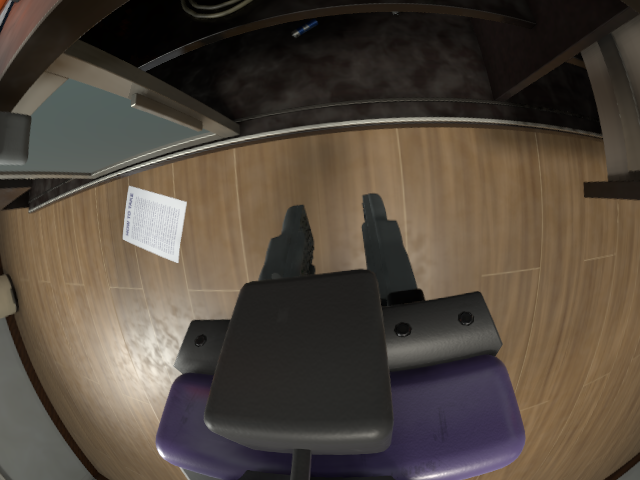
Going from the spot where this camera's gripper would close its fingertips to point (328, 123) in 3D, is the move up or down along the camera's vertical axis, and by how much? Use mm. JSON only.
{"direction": "up", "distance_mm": 167}

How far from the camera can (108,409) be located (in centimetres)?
76.1

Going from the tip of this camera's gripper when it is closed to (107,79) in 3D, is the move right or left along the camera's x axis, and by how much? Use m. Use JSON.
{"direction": "left", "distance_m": 0.190}

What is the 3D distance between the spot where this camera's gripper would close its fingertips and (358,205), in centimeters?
35.1

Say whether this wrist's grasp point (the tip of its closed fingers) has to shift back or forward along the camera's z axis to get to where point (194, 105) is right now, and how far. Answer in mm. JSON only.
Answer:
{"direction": "forward", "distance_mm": 113}

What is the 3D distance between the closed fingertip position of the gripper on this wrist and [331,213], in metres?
0.353

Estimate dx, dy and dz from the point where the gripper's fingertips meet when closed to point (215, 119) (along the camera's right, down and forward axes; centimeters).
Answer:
(-15.4, -15.4, 16.7)

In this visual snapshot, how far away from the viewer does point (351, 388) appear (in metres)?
0.036

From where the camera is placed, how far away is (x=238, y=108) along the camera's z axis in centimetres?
40.4

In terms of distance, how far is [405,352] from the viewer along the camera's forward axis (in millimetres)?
60

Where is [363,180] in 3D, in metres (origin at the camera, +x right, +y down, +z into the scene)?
(0.082, -0.112, 0.491)

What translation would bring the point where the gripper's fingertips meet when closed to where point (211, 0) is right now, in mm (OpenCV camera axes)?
(-146, -289, 62)

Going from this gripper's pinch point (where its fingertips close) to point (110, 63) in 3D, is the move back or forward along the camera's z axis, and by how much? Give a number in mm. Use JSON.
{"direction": "back", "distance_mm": 22}

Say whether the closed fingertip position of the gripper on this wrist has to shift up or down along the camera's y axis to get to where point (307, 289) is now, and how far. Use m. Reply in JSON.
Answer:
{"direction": "down", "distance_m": 0.022}

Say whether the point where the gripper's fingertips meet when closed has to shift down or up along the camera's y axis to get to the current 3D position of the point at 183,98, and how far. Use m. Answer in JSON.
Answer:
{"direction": "up", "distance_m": 0.149}

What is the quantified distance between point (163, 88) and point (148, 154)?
25.2 cm

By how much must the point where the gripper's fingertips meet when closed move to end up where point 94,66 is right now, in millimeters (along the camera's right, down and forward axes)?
(-183, -121, -36)

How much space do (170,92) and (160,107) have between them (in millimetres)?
19

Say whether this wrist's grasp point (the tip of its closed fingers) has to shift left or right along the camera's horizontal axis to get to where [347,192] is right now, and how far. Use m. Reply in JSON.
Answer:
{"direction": "right", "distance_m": 0.042}

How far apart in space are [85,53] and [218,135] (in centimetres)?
28.6
